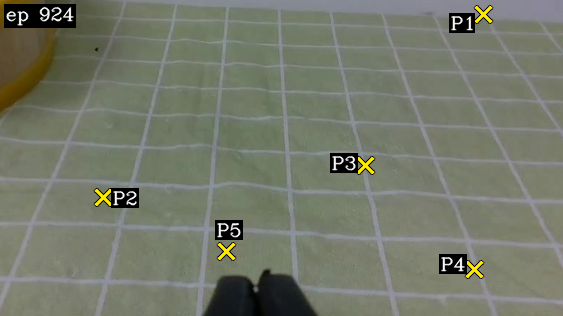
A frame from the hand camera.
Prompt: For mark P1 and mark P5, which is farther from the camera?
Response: Mark P1, I'd say.

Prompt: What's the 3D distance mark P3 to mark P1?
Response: Estimated: 27.8 cm.

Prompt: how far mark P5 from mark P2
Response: roughly 8.5 cm

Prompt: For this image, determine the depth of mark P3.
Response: Its depth is about 42.2 cm.

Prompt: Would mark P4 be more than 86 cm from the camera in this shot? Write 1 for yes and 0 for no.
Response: 0

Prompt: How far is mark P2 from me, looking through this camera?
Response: About 37.4 cm from the camera.

